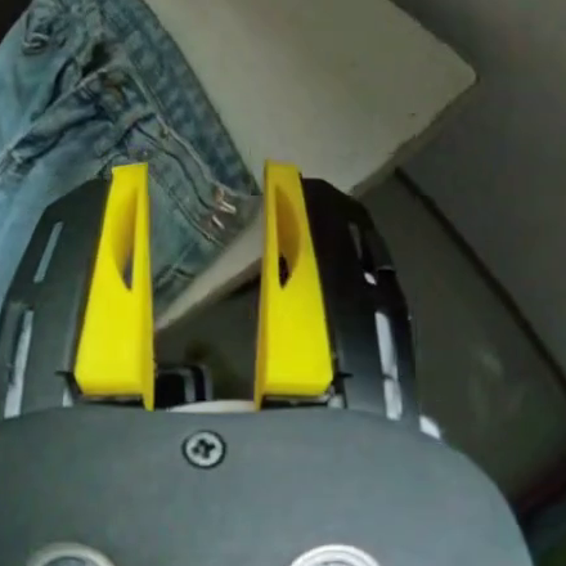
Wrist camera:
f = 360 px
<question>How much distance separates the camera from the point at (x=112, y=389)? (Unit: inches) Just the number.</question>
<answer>2.5</answer>
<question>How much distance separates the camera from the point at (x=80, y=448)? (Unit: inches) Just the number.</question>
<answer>1.9</answer>
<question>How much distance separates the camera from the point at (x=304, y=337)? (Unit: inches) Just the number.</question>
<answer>3.0</answer>
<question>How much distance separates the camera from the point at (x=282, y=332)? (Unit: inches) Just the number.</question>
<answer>2.9</answer>
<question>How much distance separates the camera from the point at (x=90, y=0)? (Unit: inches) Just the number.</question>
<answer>10.2</answer>
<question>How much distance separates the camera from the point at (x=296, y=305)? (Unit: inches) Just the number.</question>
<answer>3.1</answer>
